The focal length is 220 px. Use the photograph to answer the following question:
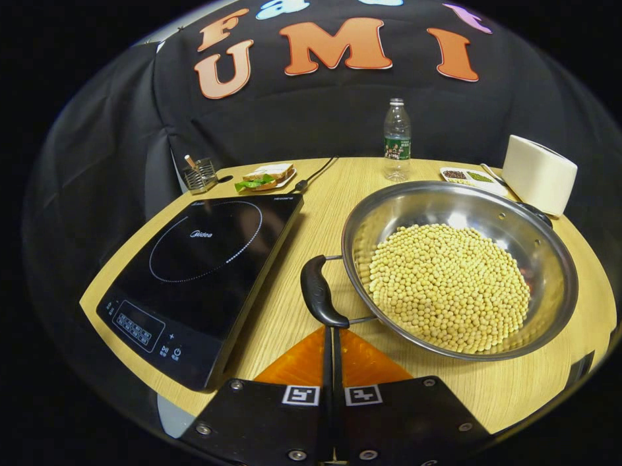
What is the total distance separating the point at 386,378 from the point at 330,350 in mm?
40

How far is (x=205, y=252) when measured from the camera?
24.9 centimetres

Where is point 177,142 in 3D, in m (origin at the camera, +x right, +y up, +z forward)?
(-0.633, 0.480, 0.753)

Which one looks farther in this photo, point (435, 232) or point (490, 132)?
point (490, 132)

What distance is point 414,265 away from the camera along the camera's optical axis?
22.2 centimetres

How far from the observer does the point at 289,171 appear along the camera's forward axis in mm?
535

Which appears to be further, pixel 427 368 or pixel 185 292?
pixel 185 292

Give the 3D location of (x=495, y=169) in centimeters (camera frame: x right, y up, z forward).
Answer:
(57.5, 24.0, 44.9)

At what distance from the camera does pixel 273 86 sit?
0.559 m

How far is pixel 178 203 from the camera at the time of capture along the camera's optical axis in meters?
0.556

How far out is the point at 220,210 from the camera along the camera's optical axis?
344mm

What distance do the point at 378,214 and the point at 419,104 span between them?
0.550 m

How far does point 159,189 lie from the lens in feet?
2.399

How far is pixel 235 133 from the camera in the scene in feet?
2.359

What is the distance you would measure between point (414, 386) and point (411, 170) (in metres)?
0.556

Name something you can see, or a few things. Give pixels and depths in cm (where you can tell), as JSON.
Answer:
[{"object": "table", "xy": [295, 272]}, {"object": "pot", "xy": [459, 265], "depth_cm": 20.6}, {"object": "induction cooktop", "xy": [203, 259], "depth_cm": 23.8}]

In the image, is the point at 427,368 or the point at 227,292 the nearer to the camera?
the point at 427,368

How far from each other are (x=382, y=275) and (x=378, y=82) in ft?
2.152
